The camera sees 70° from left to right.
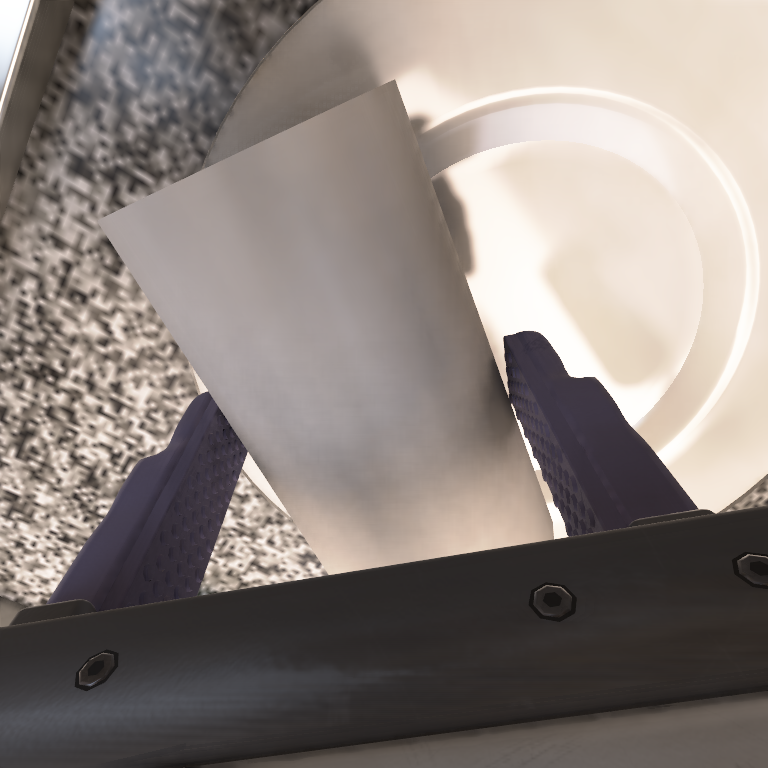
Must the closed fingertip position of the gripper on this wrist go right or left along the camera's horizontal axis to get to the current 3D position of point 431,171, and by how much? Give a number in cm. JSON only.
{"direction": "right", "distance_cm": 1.9}

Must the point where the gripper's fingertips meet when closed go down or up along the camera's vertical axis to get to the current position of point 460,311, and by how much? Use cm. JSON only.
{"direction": "up", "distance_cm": 1.9}

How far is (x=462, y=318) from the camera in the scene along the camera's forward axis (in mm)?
123

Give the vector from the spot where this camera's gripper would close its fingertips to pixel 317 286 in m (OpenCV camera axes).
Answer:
(-0.008, -0.020, -0.054)

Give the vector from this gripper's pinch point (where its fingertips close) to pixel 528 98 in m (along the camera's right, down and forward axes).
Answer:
(0.046, -0.085, 0.005)

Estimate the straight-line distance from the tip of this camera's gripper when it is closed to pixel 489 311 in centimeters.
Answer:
6.7

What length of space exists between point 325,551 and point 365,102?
0.102m

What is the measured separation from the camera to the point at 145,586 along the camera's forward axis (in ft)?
0.312

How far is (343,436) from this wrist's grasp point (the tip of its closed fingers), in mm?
42

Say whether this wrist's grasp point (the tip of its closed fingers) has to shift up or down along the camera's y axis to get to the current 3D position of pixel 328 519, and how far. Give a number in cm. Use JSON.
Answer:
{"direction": "down", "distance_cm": 2.9}

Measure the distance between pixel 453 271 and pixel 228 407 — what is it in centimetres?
5.8

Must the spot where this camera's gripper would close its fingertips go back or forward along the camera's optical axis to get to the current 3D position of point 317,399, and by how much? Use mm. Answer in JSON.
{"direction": "back", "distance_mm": 45}

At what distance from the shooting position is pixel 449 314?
0.117m

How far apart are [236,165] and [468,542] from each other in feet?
0.312

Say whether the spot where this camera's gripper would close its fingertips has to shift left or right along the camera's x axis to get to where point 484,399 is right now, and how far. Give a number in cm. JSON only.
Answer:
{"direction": "right", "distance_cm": 2.8}

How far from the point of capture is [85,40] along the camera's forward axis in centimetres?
16.0

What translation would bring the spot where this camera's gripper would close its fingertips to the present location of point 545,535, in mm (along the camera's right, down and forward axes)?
(50, 41, 2)

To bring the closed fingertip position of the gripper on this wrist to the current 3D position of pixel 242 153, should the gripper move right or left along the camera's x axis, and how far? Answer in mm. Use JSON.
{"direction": "left", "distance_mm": 19}

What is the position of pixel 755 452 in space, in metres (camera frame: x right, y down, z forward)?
(0.147, 0.027, 0.216)

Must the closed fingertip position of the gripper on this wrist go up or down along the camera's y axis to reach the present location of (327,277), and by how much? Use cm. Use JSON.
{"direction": "up", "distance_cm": 2.2}
